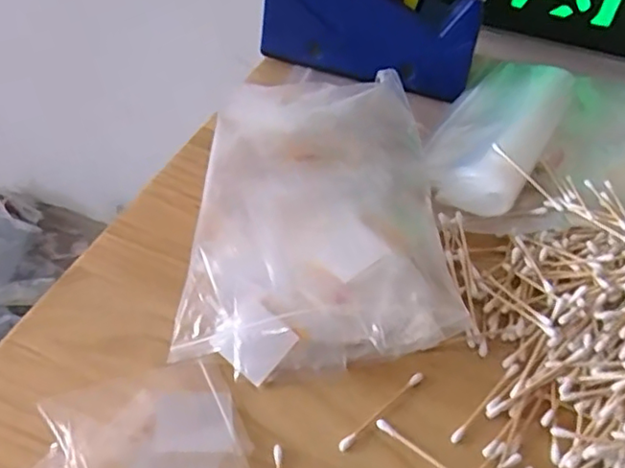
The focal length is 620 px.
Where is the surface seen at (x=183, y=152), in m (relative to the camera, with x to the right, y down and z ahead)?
(-0.105, -0.066, 0.501)

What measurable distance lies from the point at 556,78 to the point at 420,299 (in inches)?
13.07

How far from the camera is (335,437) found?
0.35m

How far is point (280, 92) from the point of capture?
0.50 metres

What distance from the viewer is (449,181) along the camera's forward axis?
1.569ft

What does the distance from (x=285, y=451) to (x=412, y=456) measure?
7.2 cm

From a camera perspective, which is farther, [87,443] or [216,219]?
[216,219]

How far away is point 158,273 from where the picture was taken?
419 mm

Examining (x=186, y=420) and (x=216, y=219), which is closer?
(x=186, y=420)

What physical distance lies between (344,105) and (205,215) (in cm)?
14.5

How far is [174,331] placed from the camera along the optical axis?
385 millimetres

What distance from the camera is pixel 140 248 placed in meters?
0.43

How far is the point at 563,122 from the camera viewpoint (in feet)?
1.78

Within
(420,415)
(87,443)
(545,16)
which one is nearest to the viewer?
(87,443)

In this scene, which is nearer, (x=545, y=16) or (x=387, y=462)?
(x=387, y=462)

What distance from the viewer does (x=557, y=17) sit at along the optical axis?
2.118ft

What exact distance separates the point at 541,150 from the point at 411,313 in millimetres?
224

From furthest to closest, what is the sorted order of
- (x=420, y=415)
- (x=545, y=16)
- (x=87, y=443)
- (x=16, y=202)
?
(x=16, y=202), (x=545, y=16), (x=420, y=415), (x=87, y=443)

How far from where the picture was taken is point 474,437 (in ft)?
1.17

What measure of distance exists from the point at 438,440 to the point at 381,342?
0.06 meters

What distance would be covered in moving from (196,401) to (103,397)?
2.06 inches

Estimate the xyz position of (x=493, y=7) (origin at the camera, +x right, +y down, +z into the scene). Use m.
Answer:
(0.191, -0.240, 0.652)

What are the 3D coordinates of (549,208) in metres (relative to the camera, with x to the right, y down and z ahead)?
(0.176, -0.019, 0.457)
